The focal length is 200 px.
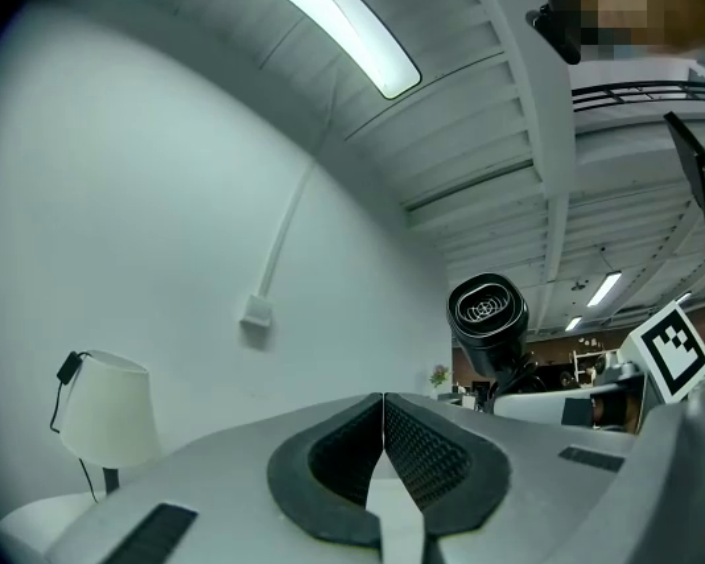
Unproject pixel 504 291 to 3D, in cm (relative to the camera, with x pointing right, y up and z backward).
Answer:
(12.1, -0.6, -13.1)

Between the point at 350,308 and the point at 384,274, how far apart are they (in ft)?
1.306

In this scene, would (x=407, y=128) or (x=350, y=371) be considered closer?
(x=350, y=371)

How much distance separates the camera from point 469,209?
134.0cm

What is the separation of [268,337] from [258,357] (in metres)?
0.075

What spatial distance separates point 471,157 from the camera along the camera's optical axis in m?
1.136

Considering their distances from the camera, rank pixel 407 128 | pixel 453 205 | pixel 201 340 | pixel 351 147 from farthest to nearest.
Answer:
pixel 453 205, pixel 351 147, pixel 407 128, pixel 201 340

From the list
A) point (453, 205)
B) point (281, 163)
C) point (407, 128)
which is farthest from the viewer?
point (453, 205)

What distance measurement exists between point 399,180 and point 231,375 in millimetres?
1607

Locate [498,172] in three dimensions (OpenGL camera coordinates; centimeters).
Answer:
(106.0, 85.7, -116.4)

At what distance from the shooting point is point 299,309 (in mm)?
764

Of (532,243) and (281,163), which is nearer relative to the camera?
(281,163)

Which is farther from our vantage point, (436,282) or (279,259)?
(436,282)

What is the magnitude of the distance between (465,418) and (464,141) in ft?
5.125

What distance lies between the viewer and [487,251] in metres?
2.036

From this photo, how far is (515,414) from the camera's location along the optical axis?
0.099 meters

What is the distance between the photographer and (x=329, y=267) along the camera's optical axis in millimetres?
926

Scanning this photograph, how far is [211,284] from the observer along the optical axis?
56.5 centimetres

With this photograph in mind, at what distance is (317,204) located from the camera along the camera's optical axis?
953 mm

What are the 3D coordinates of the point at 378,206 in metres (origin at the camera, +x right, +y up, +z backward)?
(0.174, 0.540, -1.373)

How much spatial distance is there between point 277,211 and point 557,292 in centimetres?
399.5

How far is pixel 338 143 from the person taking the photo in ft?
3.892

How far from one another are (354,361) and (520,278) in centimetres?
287.4
